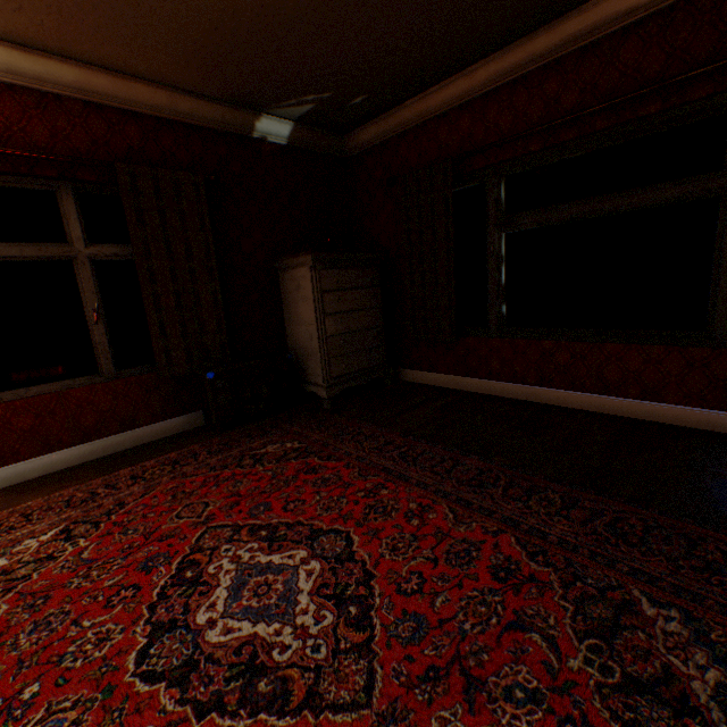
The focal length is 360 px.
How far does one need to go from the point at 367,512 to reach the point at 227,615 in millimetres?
850

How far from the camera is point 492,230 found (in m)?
3.71

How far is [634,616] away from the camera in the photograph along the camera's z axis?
132 centimetres

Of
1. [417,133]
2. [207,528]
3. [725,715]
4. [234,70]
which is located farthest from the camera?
[417,133]

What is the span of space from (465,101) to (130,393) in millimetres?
4260

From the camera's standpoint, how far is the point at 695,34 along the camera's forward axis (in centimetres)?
241

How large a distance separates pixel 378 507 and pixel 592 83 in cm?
356

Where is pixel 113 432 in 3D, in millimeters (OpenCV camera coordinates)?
(-2291, 628, 3324)

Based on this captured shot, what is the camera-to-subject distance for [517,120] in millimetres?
3289

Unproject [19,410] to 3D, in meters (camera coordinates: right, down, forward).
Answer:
(-2.72, 0.37, 2.88)

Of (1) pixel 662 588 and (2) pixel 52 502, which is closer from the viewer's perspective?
(1) pixel 662 588

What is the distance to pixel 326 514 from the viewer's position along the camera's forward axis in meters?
2.11

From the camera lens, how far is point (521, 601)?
4.67ft

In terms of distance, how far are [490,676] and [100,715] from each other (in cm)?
126

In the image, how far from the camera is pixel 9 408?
9.31 feet

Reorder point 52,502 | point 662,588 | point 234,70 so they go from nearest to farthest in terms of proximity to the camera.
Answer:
1. point 662,588
2. point 52,502
3. point 234,70

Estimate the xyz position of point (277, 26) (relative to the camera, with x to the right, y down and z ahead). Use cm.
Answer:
(-63, -247, 266)

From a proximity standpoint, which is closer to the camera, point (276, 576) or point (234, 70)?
point (276, 576)

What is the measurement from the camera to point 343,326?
412 cm

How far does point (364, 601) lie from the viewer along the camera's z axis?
58.9 inches

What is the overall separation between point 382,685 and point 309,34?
3.92m

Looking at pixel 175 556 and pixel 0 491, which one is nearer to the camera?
pixel 175 556

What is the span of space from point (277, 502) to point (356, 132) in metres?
4.37
